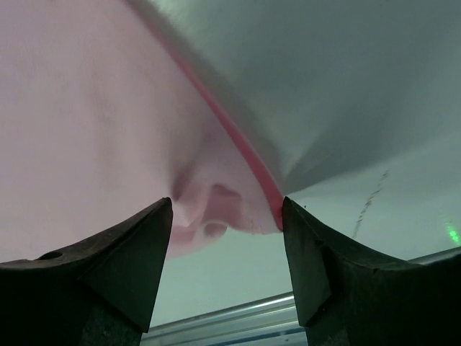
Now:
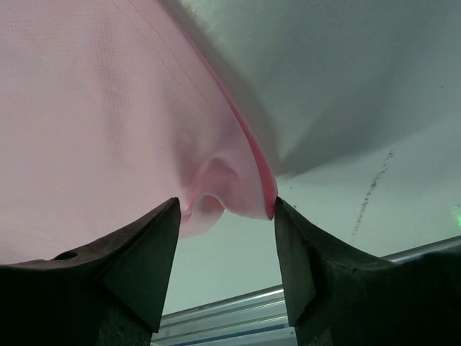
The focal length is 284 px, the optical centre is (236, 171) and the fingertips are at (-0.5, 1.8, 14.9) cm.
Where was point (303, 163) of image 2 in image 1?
[303, 181]
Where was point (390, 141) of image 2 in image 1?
[389, 156]
